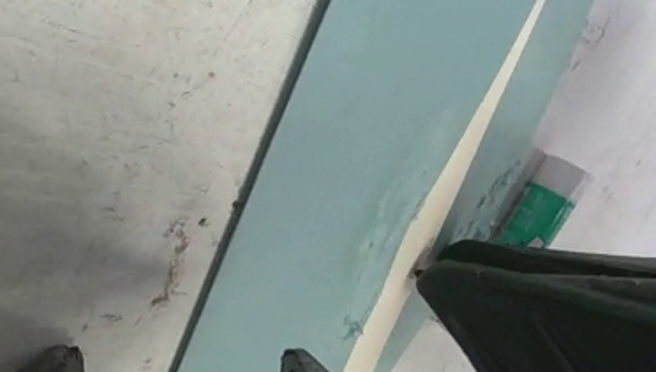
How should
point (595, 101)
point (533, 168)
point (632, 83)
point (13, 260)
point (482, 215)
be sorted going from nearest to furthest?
point (13, 260) < point (482, 215) < point (533, 168) < point (595, 101) < point (632, 83)

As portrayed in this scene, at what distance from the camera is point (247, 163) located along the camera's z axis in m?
0.160

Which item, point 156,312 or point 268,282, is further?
point 268,282

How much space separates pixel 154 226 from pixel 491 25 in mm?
117

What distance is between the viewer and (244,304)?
0.606ft

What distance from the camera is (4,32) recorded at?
100 mm

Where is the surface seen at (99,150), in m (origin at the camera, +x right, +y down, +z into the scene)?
(-0.038, -0.006, 0.124)

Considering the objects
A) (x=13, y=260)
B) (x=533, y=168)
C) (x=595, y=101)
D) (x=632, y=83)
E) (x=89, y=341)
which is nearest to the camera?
(x=13, y=260)

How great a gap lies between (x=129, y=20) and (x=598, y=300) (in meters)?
0.167

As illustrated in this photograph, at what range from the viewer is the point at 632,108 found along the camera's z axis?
39.1 centimetres

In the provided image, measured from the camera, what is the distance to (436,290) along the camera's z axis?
0.254 m

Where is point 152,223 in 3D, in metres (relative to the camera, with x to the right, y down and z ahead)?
(-0.034, 0.007, 0.145)

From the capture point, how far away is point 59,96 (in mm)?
113

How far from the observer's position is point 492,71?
0.234m

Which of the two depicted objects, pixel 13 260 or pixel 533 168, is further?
pixel 533 168

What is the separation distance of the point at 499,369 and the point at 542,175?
0.097 meters

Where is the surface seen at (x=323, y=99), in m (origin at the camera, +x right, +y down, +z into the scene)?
(-0.002, -0.018, 0.170)

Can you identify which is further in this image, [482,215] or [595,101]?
[595,101]

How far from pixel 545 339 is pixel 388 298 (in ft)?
0.166

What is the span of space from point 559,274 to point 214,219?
145 mm

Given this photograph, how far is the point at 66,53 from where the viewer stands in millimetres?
110

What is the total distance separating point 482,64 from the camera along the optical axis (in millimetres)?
227

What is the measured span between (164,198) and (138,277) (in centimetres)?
1.8
